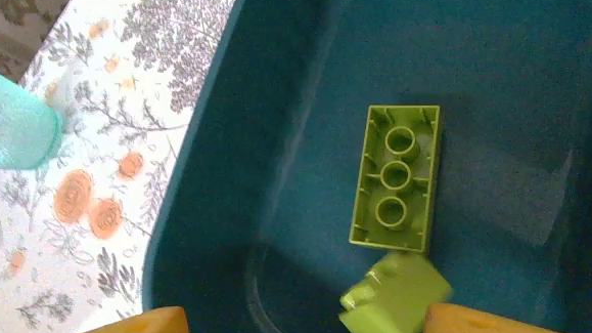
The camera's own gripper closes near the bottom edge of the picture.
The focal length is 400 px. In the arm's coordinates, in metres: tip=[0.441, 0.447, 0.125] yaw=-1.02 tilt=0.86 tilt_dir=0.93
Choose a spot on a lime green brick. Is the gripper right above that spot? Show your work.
Lime green brick: at (385, 305)
Going straight down, the gripper lands at: (366, 321)
Offset right in the image ~ 0.006 m
Offset up in the image ~ 0.004 m
Image right, in the arm's axes = (cos(yaw), sin(yaw)) = (cos(-1.02), sin(-1.02)) = (0.523, -0.852)
Image up, in the arm's axes = (-sin(yaw), cos(yaw)) = (0.852, 0.523)
Move = offset right * image right + offset up * image up = 0.006 * (0.523, -0.852) + 0.004 * (0.852, 0.523) = (0.007, -0.003) m
Goal = tip + move = (0.441, 0.447) + (0.007, -0.003) = (0.448, 0.444) m
Distance to move = sqrt(0.007**2 + (-0.003)**2) = 0.008 m
Lined up (within 0.02 m)? 0.008 < 0.02, so yes
